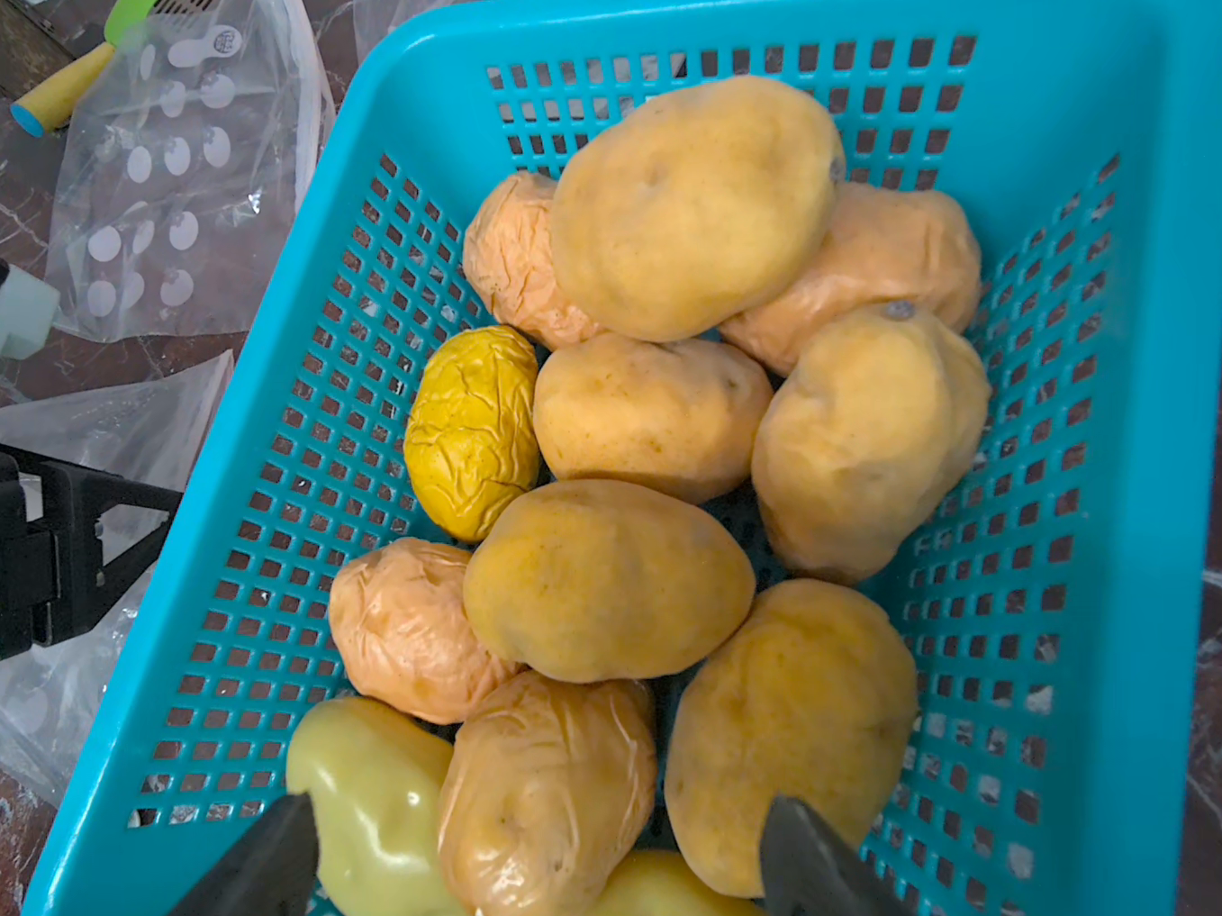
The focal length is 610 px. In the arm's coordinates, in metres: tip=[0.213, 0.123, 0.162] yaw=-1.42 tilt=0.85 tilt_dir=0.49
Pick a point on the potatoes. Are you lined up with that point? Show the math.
Potatoes: pixel (606, 576)
Going straight down, the gripper lands at: (660, 761)
Gap right in the image ≈ -0.007 m
Gap up in the image ≈ 0.049 m
Image right, in the arm's axes = (cos(yaw), sin(yaw)) = (cos(-1.42), sin(-1.42)) = (0.150, -0.989)
Image up, in the arm's axes = (-sin(yaw), cos(yaw)) = (0.989, 0.150)
Move = gap right * image right + gap up * image up = -0.007 * (0.150, -0.989) + 0.049 * (0.989, 0.150) = (0.047, 0.014) m
Target = tip + move = (0.213, 0.123) + (0.047, 0.014) = (0.260, 0.137) m
Distance to move = sqrt(0.047^2 + 0.014^2) = 0.049 m
Lined up (within 0.02 m)? 0.049 >= 0.02, so no
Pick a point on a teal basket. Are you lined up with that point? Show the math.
Teal basket: pixel (1147, 398)
Going straight down, the gripper lands at: (660, 761)
Gap right in the image ≈ 0.114 m
Gap up in the image ≈ 0.074 m
Image right, in the arm's axes = (cos(yaw), sin(yaw)) = (cos(-1.42), sin(-1.42)) = (0.150, -0.989)
Image up, in the arm's axes = (-sin(yaw), cos(yaw)) = (0.989, 0.150)
Move = gap right * image right + gap up * image up = 0.114 * (0.150, -0.989) + 0.074 * (0.989, 0.150) = (0.090, -0.102) m
Target = tip + move = (0.213, 0.123) + (0.090, -0.102) = (0.303, 0.021) m
Distance to move = sqrt(0.090^2 + (-0.102)^2) = 0.136 m
Lined up (within 0.02 m)? 0.136 >= 0.02, so no
